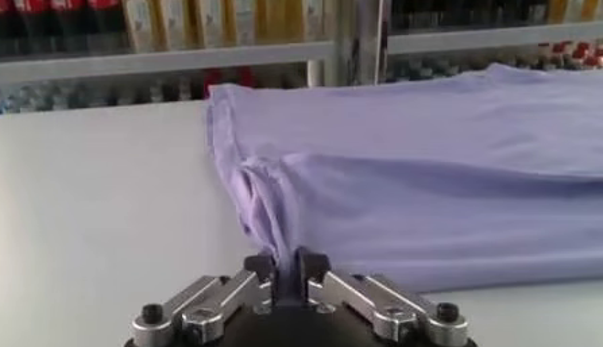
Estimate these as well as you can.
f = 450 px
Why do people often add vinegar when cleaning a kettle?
To dissolve limescale
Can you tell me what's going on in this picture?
A gripper is pinching the edge of a light purple cloth on a white table, with shelves of bottles behind it.
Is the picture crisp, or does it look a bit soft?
A bit soft and blurry
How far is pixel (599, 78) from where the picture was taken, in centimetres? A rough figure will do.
50 cm
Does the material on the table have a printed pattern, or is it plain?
It is plain, with some folds and wrinkles but no visible print.
